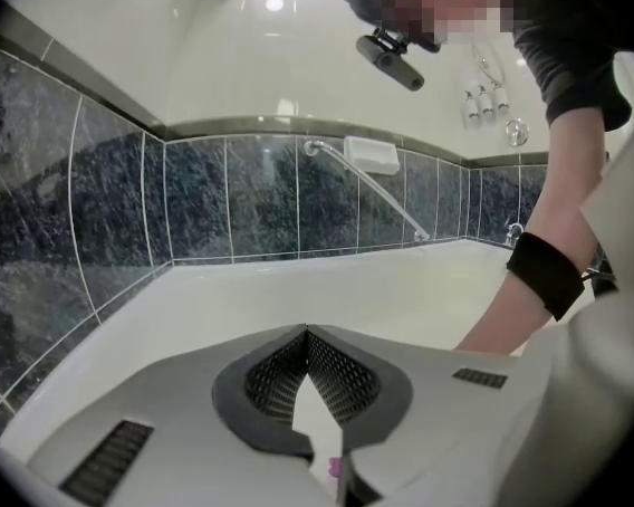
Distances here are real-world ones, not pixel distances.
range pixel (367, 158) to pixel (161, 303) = 73.0 centimetres
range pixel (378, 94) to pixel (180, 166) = 79.4 centimetres
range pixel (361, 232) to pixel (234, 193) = 47.0 centimetres
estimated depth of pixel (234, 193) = 47.4 centimetres
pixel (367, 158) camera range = 52.4 centimetres
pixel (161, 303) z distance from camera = 28.6 centimetres
